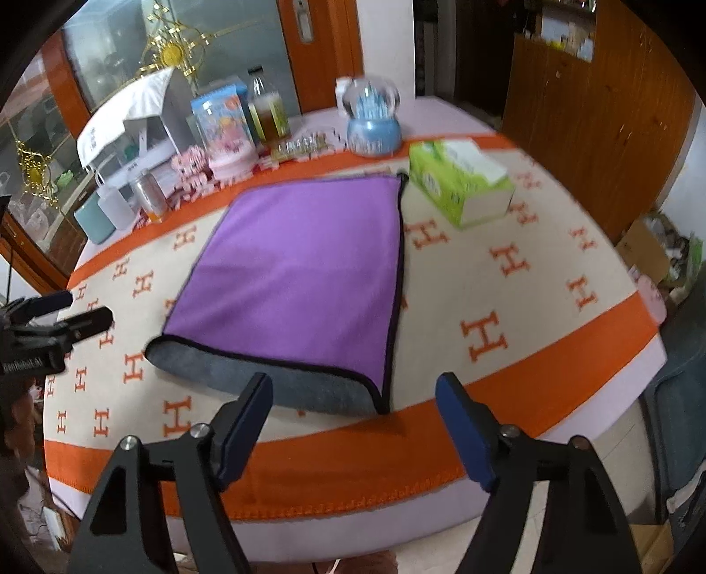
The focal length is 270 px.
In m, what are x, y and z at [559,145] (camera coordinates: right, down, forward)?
(1.359, -1.047, 1.156)

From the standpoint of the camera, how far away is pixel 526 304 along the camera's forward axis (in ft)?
0.878

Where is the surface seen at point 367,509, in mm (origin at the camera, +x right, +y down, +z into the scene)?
(12, 180, 186)

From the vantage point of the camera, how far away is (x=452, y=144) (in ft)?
1.085

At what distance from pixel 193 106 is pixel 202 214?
11.54 inches

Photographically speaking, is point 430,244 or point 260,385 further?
point 430,244

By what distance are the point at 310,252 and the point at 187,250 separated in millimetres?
223

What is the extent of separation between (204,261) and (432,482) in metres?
0.390

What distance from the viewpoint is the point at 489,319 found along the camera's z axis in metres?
0.265

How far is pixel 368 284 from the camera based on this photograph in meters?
0.294

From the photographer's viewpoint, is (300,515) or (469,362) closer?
(300,515)

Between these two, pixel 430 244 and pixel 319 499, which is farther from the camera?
pixel 430 244

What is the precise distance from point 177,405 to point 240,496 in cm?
12.8

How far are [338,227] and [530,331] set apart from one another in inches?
10.49

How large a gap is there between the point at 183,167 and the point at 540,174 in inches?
28.90

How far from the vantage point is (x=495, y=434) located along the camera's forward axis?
0.070m

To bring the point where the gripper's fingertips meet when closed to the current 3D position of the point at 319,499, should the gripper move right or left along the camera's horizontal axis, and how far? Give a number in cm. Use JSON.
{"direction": "left", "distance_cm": 3.2}

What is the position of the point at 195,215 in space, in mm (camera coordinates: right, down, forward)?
(-294, -164, 421)

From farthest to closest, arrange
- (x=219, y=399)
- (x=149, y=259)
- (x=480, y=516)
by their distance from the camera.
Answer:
(x=149, y=259)
(x=219, y=399)
(x=480, y=516)

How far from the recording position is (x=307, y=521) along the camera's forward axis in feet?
0.599

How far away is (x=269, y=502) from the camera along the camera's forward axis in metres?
0.193

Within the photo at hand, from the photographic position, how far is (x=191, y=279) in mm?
330

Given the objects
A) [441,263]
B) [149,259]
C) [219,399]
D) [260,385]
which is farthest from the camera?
[149,259]

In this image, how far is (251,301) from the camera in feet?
0.981

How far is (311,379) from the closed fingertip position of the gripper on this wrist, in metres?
0.113

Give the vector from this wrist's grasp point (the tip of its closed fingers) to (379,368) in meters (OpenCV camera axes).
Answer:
(0.023, 0.025, 0.118)

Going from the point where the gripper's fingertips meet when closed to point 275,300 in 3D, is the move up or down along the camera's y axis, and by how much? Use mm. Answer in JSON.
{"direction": "up", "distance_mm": 40}
